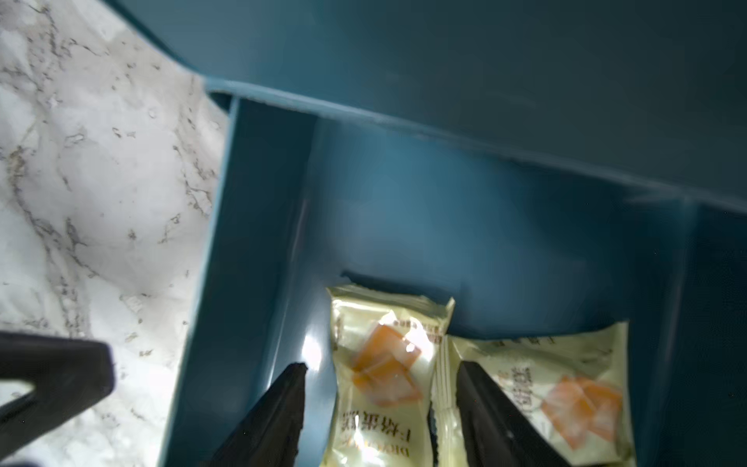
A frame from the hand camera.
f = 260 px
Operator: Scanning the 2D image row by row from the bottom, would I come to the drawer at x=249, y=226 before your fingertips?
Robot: No.
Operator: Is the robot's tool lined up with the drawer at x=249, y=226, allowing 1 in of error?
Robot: no
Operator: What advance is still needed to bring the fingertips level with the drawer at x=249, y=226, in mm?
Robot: Approximately 16 mm.
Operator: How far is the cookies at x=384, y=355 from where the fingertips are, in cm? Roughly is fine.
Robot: I'd put it at 1 cm.
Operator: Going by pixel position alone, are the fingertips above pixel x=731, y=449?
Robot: Yes.
